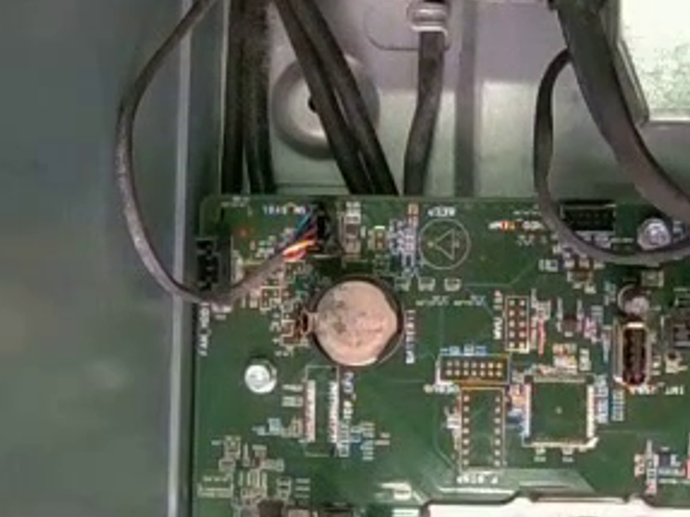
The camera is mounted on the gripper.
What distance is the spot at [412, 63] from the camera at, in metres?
0.249 m.
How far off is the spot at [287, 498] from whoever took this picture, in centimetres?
Roughly 23.9 cm.
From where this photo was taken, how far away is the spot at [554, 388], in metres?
The camera is 0.226 m from the spot at [554, 388].
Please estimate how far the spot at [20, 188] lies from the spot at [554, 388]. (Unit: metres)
Approximately 0.126 m.
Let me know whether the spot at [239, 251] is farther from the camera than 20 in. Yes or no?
No
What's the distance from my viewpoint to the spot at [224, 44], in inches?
9.9 in.
